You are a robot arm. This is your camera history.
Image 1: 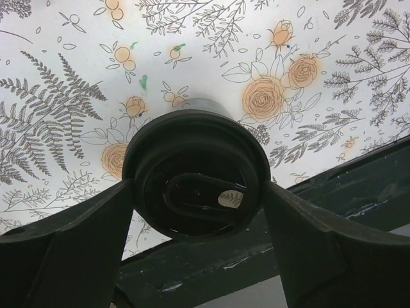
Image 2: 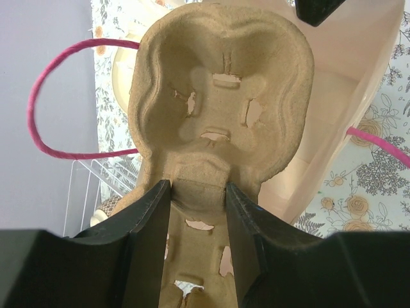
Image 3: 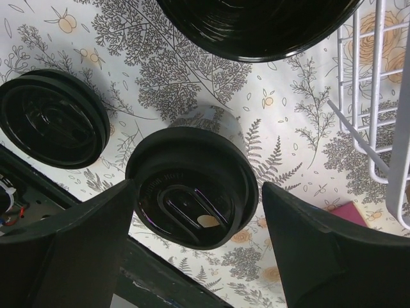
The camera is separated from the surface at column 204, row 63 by 0.21 m.
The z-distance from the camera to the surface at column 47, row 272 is 0.07 m.
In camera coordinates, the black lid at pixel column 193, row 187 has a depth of 0.14 m.
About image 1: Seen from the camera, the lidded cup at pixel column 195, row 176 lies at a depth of 0.14 m.
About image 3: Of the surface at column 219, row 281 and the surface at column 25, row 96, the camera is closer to the surface at column 25, row 96.
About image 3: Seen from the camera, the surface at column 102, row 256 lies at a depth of 0.10 m.
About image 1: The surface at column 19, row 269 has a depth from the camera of 0.06 m.
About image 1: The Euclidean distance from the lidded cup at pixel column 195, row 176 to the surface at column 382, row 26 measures 0.22 m.
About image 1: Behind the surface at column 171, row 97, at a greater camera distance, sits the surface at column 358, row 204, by 0.08 m.
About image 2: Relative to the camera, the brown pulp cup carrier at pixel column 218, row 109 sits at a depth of 0.19 m.
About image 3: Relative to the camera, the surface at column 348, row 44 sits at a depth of 0.20 m.
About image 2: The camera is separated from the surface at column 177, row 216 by 0.17 m.
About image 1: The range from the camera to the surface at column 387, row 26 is 0.21 m.
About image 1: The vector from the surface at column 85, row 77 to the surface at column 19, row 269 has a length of 0.19 m.
